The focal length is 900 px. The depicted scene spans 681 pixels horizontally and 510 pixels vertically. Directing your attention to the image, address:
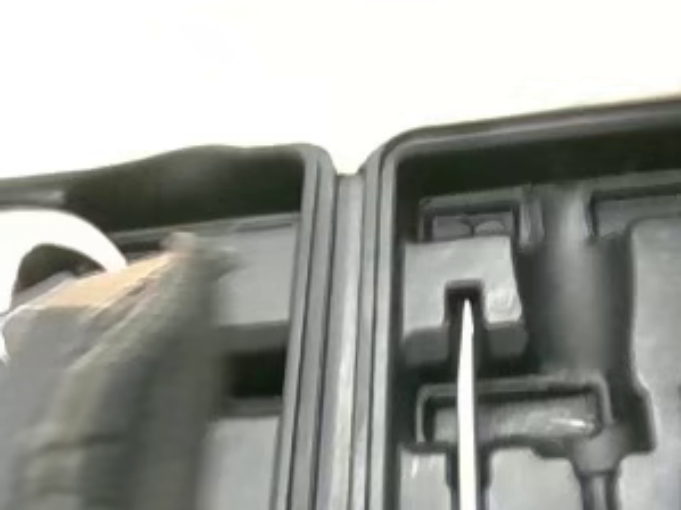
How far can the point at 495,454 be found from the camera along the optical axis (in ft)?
0.600

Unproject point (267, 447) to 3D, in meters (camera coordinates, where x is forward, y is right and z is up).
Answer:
(0.193, -0.016, -0.041)

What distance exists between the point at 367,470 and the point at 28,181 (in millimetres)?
136

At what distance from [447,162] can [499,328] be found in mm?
52

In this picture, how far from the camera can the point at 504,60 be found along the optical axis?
276 millimetres

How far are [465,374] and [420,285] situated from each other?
25 mm

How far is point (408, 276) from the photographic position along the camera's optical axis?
0.211 metres

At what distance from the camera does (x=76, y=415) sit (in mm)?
64

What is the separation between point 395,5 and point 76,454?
0.891ft

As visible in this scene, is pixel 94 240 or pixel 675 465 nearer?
pixel 675 465

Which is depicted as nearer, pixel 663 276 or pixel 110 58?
pixel 663 276

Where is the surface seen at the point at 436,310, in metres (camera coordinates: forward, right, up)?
(0.203, 0.022, -0.013)

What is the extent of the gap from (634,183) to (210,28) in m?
0.168

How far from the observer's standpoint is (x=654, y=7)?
0.914 ft

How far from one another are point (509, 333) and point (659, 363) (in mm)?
34

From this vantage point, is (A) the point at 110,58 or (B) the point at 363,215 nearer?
(B) the point at 363,215

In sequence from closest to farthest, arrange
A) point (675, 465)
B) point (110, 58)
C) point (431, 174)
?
point (675, 465), point (431, 174), point (110, 58)

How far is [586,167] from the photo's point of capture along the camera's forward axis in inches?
9.04

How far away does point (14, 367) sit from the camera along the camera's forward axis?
0.069 meters

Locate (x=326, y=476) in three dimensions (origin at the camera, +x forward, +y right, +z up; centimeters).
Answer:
(18.2, -0.3, -4.6)

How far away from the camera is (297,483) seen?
182 millimetres

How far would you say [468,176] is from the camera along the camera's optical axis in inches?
9.20

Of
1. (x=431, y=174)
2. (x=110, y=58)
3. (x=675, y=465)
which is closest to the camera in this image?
(x=675, y=465)
